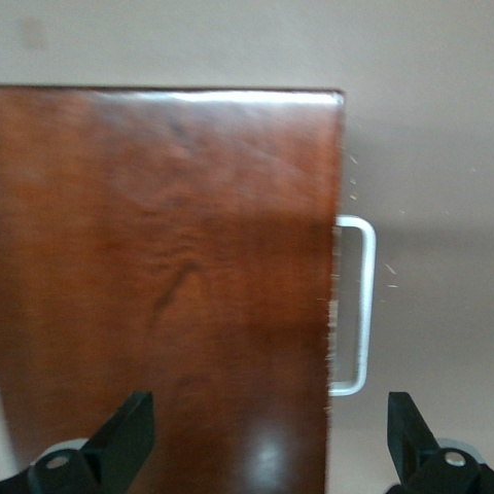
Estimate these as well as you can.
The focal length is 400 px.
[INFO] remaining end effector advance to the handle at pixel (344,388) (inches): 14.4
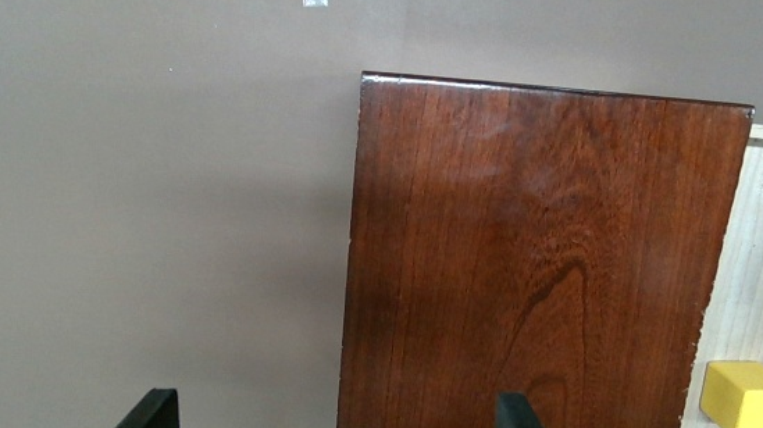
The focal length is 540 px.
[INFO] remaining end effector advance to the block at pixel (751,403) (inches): 10.7
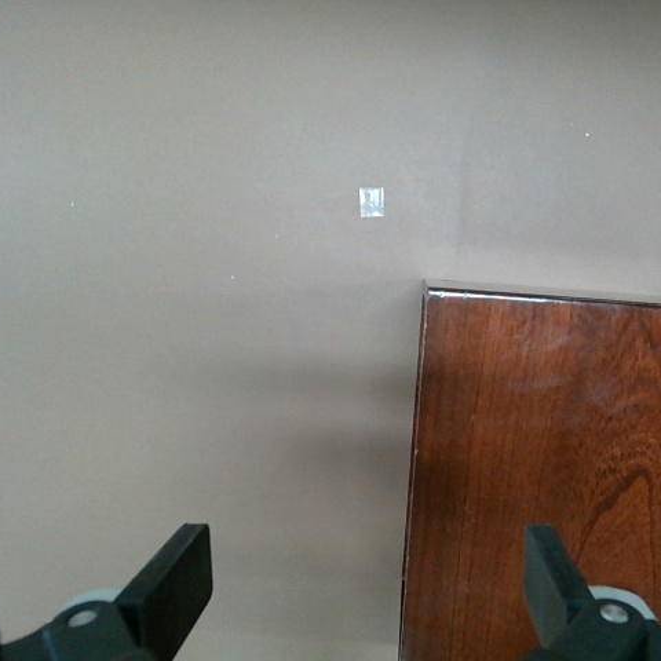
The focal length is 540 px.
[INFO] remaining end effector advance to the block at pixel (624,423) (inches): 7.8
